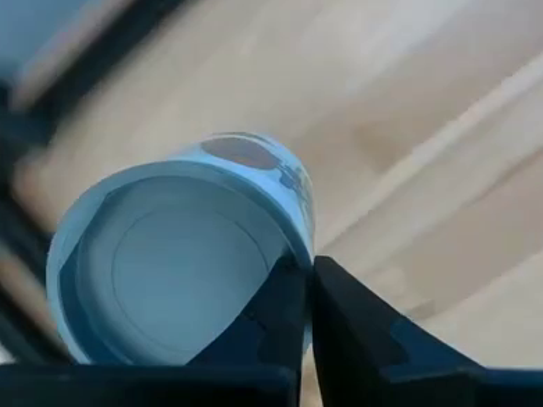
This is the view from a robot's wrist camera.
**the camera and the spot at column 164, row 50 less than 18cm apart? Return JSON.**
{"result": false}

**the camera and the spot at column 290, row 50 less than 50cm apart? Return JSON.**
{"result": true}

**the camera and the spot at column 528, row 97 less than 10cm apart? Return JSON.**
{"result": false}

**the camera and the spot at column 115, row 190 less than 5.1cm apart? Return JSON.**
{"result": false}

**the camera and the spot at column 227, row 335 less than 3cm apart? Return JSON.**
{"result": false}

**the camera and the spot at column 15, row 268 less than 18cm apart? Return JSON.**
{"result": false}

